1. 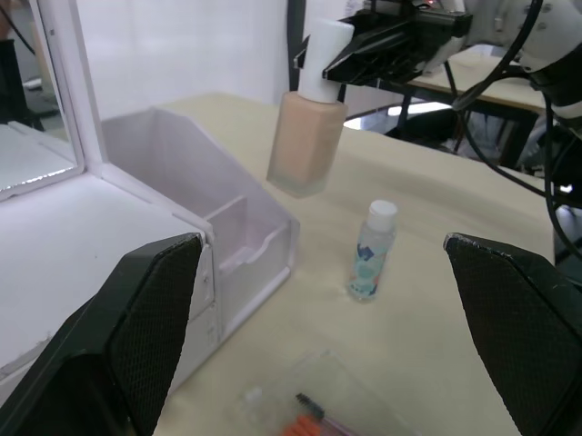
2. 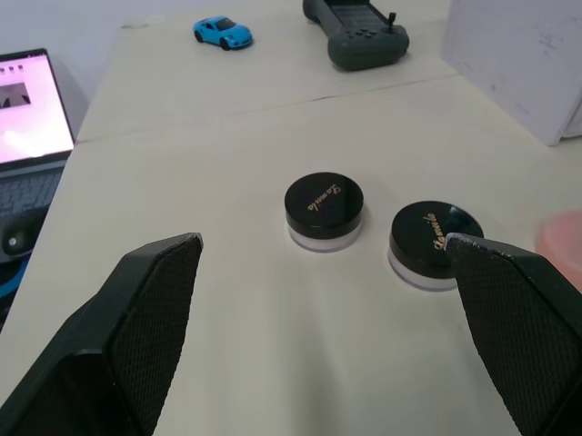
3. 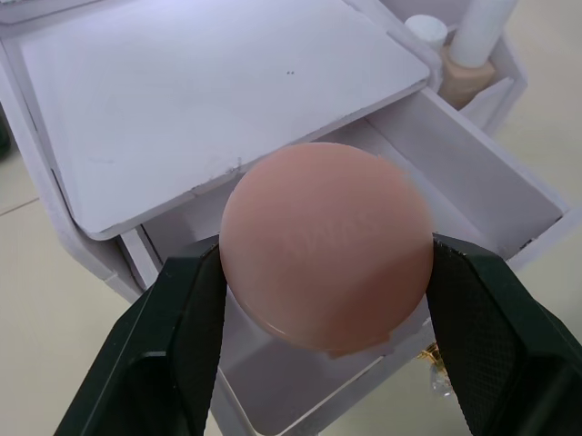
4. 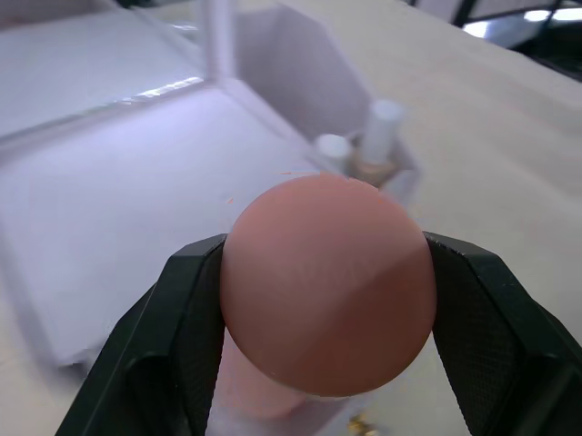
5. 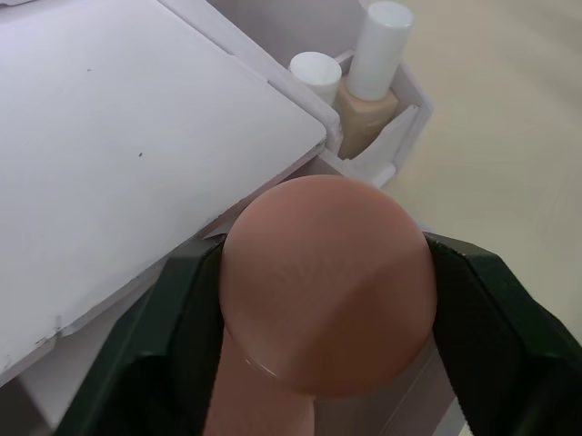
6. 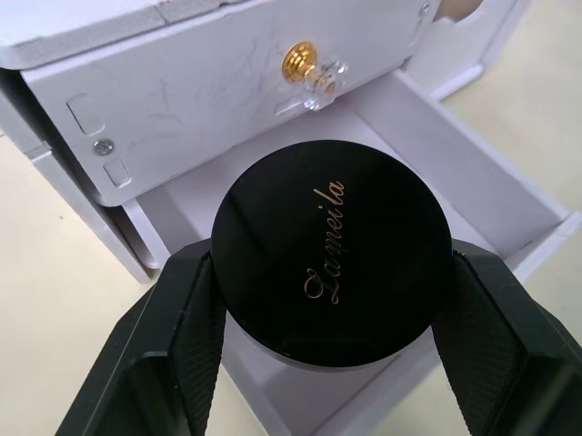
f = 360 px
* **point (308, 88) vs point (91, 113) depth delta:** 0.042 m
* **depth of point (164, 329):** 0.060 m
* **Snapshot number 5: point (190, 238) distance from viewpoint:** 0.097 m
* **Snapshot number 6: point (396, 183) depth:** 0.084 m
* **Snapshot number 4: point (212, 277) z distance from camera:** 0.080 m
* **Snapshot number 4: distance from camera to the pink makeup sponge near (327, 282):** 0.080 m
